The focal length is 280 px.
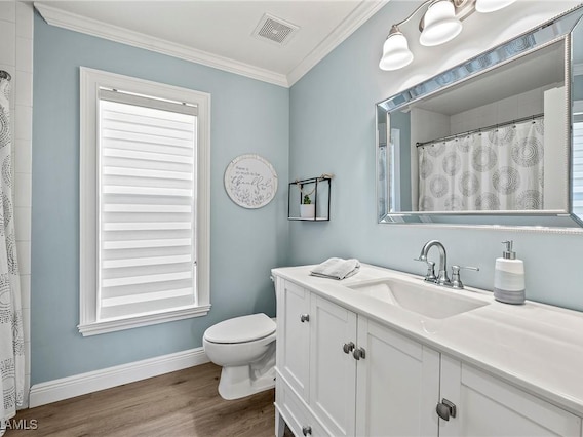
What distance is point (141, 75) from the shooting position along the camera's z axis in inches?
79.5

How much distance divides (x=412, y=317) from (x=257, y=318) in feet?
4.80

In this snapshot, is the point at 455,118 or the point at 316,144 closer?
the point at 455,118

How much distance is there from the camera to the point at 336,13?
1726mm

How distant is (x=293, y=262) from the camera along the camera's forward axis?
248 centimetres

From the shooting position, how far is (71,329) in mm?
1834

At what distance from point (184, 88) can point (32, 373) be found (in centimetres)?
216

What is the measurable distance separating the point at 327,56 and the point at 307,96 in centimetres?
35

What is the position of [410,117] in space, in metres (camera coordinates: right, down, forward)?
(0.60, -0.51, 1.39)

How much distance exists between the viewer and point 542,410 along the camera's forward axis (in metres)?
0.49

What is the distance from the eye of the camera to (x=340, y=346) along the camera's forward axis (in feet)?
3.37

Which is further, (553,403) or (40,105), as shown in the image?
(40,105)

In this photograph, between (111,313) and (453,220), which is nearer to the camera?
(453,220)

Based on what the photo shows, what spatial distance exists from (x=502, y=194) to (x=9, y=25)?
9.04 ft

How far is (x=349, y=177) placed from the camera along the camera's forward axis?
1.81 meters

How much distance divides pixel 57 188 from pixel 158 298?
3.20ft

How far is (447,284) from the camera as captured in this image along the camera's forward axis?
3.74 ft

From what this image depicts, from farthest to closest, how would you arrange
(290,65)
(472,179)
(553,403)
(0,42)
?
(290,65) → (0,42) → (472,179) → (553,403)

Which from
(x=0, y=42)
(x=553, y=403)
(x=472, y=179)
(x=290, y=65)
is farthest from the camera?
(x=290, y=65)

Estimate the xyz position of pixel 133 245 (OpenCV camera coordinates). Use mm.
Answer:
(-1116, 192, 1972)

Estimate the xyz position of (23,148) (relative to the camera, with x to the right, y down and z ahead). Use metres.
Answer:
(-1.62, -0.43, 1.69)

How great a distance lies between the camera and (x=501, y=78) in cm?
104

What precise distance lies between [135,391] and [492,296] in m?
2.18
